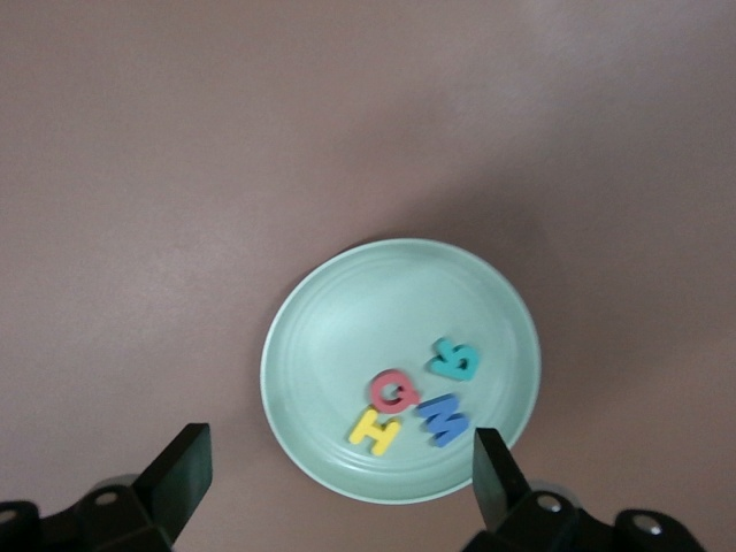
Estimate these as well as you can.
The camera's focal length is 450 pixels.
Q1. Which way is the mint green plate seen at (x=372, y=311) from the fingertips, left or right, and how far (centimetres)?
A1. 1 to the right

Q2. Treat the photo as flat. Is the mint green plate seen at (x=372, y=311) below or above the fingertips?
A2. above

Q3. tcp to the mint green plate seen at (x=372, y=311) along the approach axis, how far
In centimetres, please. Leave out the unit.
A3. 17

